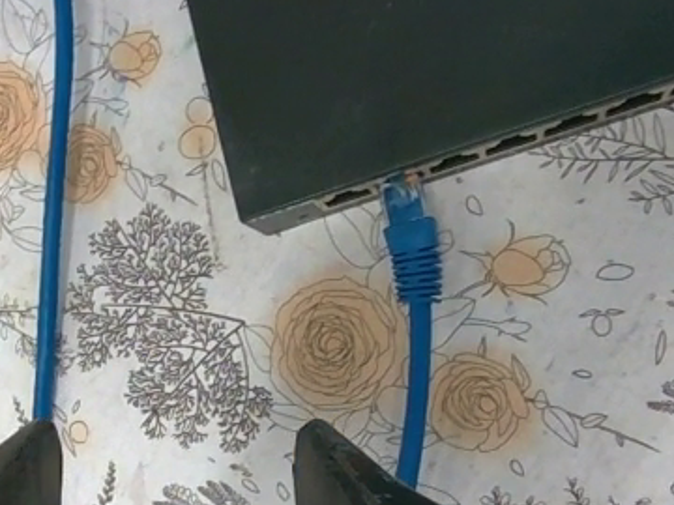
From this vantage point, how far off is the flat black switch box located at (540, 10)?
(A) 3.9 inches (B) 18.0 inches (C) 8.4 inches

(C)

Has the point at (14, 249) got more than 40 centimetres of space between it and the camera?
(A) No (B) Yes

(A)

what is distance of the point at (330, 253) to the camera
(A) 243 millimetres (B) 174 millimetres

(A)

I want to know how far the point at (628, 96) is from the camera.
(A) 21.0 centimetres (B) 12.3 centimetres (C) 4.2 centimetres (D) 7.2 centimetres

(A)

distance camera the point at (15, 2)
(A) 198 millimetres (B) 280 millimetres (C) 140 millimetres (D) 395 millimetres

(B)

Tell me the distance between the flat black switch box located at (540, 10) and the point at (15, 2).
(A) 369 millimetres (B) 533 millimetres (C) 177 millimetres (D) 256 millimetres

(C)

